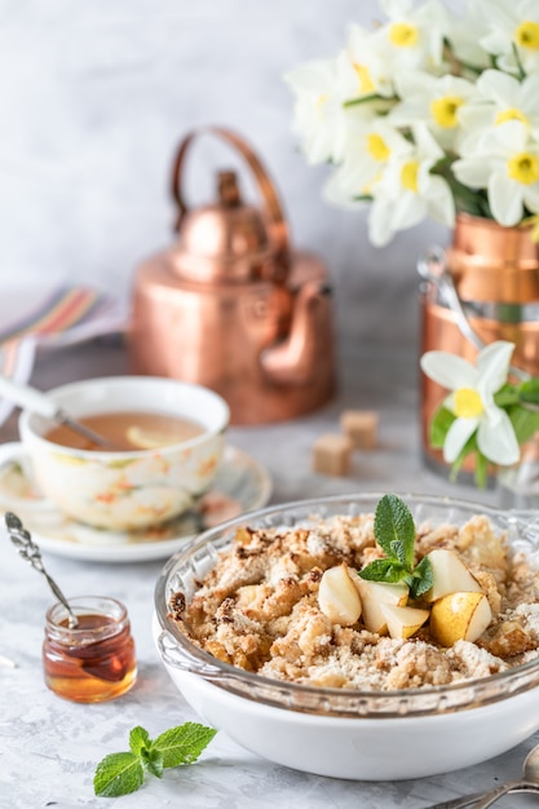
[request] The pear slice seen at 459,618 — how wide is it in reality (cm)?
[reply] The real width of the pear slice seen at 459,618 is roughly 3.1 centimetres.
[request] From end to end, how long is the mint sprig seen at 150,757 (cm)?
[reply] Measured end to end, the mint sprig seen at 150,757 is approximately 6.5 centimetres.
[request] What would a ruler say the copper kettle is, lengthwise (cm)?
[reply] The true length of the copper kettle, not its pixel size, is 20.7 centimetres.
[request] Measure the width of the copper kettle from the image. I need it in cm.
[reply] The copper kettle measures 14.5 centimetres across.
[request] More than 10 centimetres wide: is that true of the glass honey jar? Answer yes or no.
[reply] No.
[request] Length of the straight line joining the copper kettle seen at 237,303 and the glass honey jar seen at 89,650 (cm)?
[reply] The straight-line distance between the copper kettle seen at 237,303 and the glass honey jar seen at 89,650 is 39.8 centimetres.
